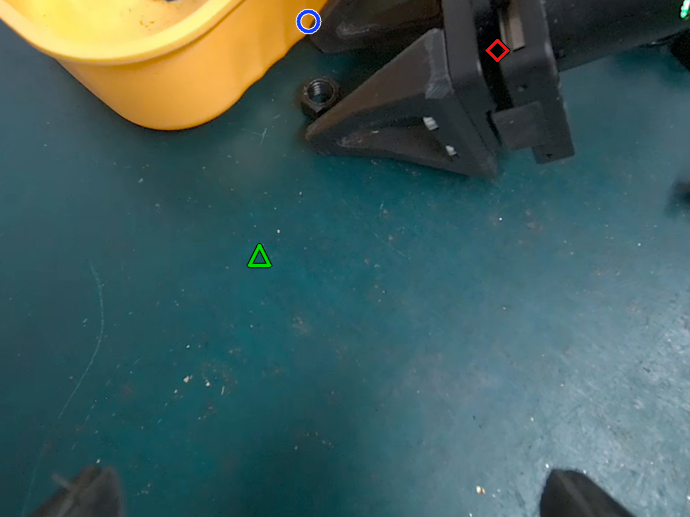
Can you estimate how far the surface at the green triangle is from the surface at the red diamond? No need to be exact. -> 12 centimetres
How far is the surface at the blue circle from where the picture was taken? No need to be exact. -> 21 centimetres
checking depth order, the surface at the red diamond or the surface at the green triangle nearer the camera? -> the surface at the red diamond
